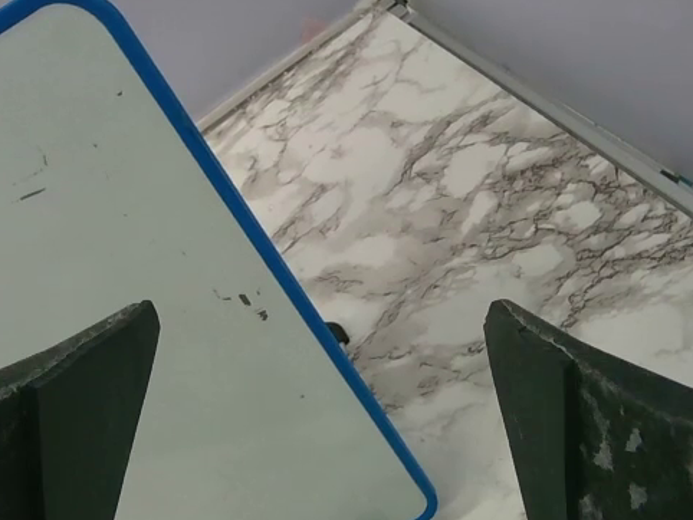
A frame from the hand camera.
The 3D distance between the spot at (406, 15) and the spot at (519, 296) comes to 38.9 cm.
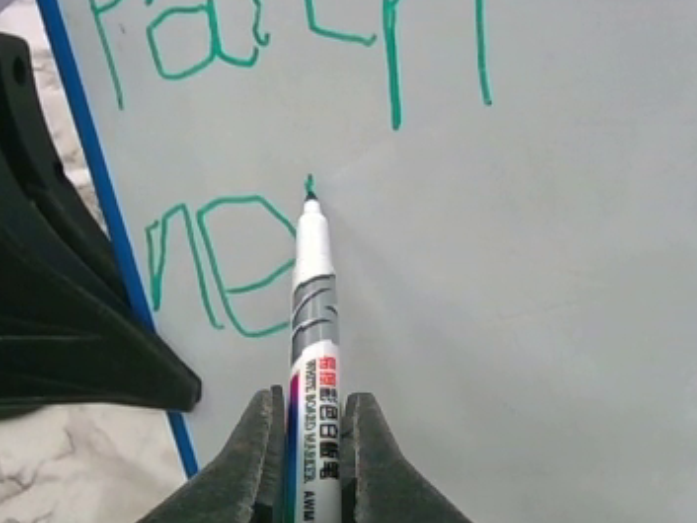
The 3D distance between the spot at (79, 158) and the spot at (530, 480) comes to 43.7 cm.
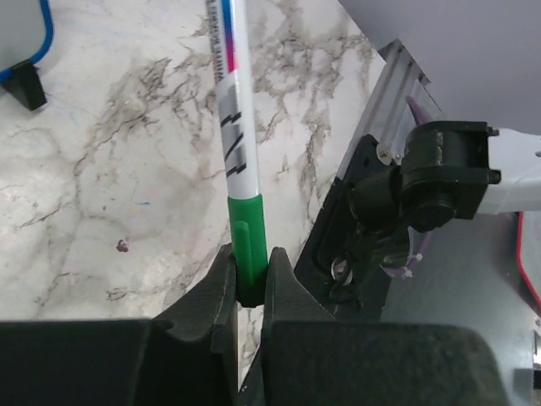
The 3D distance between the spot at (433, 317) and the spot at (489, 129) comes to 26.0 cm.
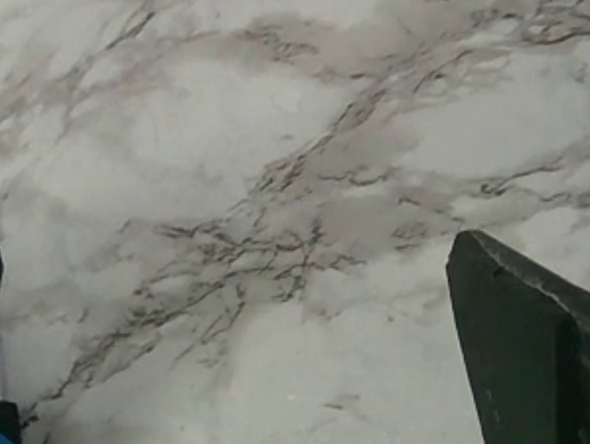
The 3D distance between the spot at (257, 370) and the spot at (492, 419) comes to 20.4 cm.
